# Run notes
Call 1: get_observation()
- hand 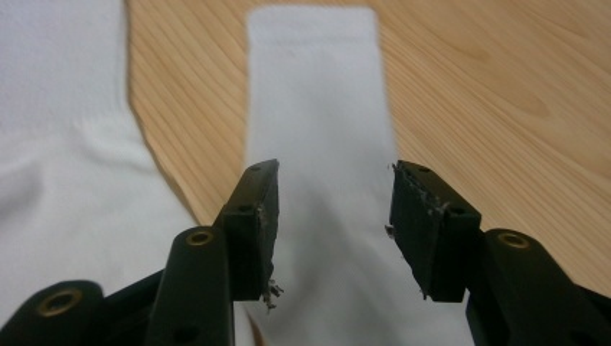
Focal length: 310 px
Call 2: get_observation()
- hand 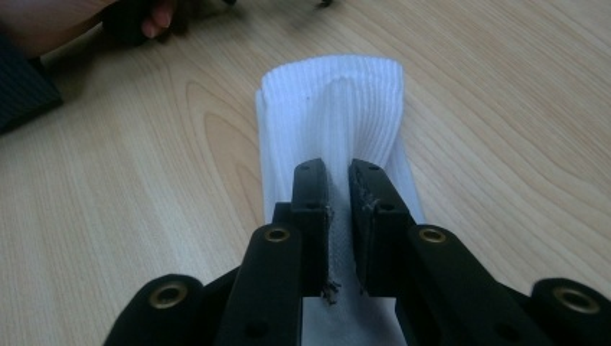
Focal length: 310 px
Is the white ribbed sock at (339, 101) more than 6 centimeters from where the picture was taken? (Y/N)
Y

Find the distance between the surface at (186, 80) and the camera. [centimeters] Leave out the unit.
18.8

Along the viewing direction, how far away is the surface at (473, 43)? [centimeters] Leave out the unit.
18.5

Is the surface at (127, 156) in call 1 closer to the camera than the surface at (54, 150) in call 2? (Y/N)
Y

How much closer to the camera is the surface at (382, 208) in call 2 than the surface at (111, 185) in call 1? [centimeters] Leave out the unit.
5.9

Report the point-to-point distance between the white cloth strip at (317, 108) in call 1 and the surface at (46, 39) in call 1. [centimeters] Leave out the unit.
14.6

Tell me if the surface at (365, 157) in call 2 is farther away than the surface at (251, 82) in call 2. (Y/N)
N

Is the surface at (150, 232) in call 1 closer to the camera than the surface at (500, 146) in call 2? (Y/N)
Y

